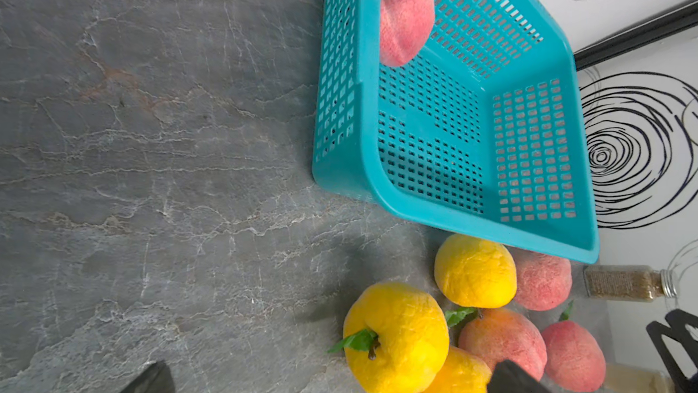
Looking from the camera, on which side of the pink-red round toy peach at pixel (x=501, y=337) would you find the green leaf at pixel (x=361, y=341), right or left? left
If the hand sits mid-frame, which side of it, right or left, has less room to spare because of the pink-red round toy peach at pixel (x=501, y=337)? right
